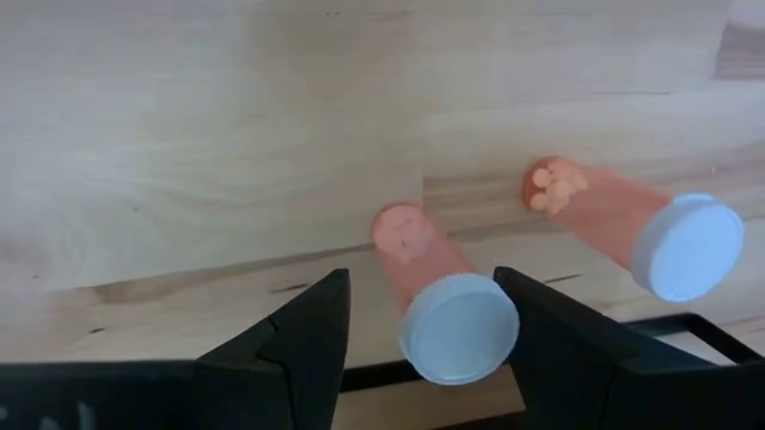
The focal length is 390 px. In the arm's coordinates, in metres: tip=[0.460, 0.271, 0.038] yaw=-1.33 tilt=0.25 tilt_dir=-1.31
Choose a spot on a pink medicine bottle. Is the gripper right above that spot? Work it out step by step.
Pink medicine bottle: pixel (671, 237)
Where the gripper would land: (422, 286)
Gap right in the image ~ 0.048 m
Gap up in the image ~ 0.021 m
Image right, in the arm's axes = (cos(yaw), sin(yaw)) = (cos(-1.33), sin(-1.33)) = (0.238, -0.971)
Image up, in the arm's axes = (-sin(yaw), cos(yaw)) = (0.971, 0.238)
Move = gap right * image right + gap up * image up = 0.048 * (0.238, -0.971) + 0.021 * (0.971, 0.238) = (0.032, -0.042) m
Target = tip + move = (0.460, 0.271) + (0.032, -0.042) = (0.492, 0.229) m
Distance to move = sqrt(0.032**2 + (-0.042)**2) = 0.053 m
Lined up (within 0.02 m)? 0.053 >= 0.02, so no
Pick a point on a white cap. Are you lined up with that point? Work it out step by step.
White cap: pixel (458, 336)
Where the gripper would land: (422, 286)
Gap right in the image ~ -0.002 m
Gap up in the image ~ 0.004 m
Image right, in the arm's axes = (cos(yaw), sin(yaw)) = (cos(-1.33), sin(-1.33)) = (0.238, -0.971)
Image up, in the arm's axes = (-sin(yaw), cos(yaw)) = (0.971, 0.238)
Move = gap right * image right + gap up * image up = -0.002 * (0.238, -0.971) + 0.004 * (0.971, 0.238) = (0.003, 0.003) m
Target = tip + move = (0.460, 0.271) + (0.003, 0.003) = (0.463, 0.274) m
Distance to move = sqrt(0.003**2 + 0.003**2) = 0.004 m
Lined up (within 0.02 m)? 0.004 < 0.02, so yes
